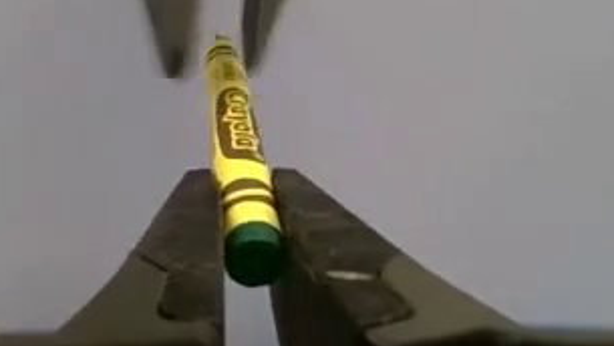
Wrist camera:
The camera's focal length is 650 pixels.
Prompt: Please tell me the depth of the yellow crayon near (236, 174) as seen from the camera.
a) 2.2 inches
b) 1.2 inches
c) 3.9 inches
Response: c

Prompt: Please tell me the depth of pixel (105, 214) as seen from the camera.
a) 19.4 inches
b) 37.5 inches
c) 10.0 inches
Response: c

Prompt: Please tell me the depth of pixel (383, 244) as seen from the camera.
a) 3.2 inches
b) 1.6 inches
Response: a

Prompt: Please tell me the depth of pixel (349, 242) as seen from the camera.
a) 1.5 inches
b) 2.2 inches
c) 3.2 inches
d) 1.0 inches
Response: c

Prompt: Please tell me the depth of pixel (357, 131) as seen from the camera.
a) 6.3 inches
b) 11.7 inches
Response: b

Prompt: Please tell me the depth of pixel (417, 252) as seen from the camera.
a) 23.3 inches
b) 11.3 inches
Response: b

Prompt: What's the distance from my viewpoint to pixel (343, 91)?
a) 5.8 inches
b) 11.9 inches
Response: b

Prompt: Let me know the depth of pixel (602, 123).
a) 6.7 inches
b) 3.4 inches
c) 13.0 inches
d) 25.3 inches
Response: c

